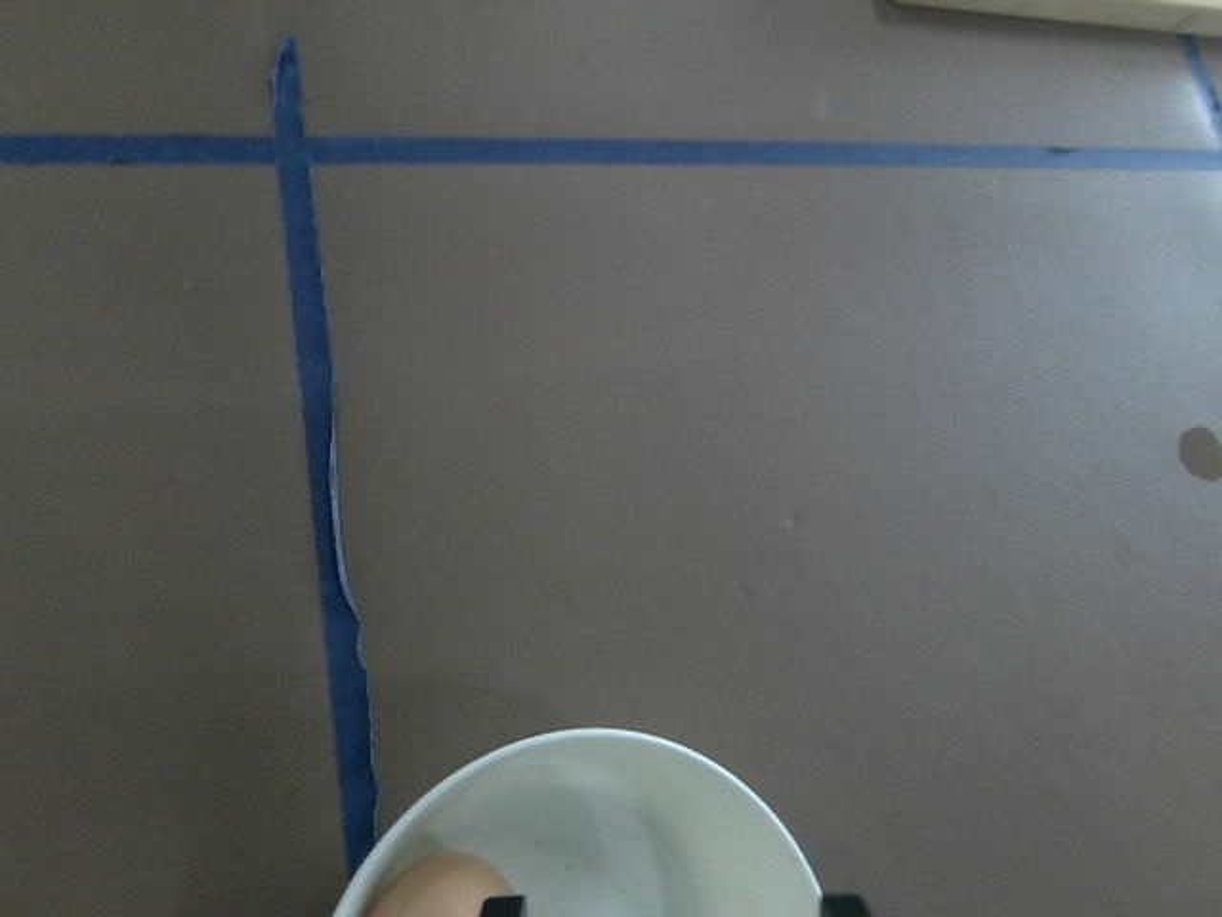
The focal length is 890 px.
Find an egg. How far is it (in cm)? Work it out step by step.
Position in the image: (447, 883)
Edges: (392, 884), (506, 884)
Size in the image = 506 - 392 = 114 px
Actual size ≈ 2.8 cm
Depth = focal length × actual size / size in the image = 890 × 2.8 / 114 = 21.9 cm
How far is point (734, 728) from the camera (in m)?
0.27
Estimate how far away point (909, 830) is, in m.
0.28
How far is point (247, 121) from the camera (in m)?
0.27
